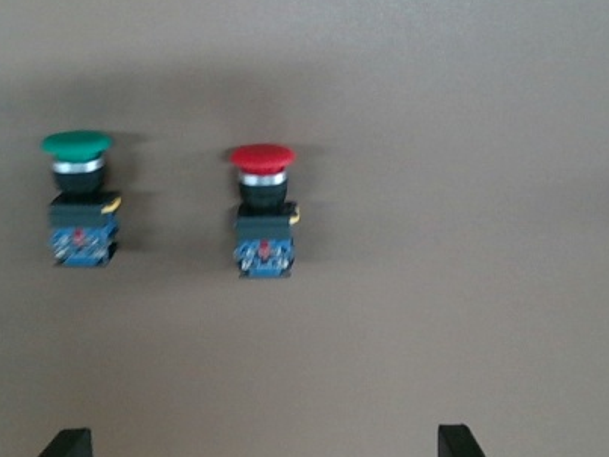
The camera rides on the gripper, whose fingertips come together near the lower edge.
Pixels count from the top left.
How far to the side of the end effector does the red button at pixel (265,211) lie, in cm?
Probably 1.1 cm left.
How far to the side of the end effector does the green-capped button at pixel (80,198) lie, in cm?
Probably 12.3 cm left.
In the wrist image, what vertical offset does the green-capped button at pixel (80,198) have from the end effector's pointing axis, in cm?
Should be 5.2 cm up.
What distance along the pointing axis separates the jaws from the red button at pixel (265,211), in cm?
20.1 cm in the pointing direction.
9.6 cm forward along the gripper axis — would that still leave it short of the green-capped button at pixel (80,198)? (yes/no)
Yes
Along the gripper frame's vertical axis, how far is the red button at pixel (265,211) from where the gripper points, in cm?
Just 4.4 cm up.
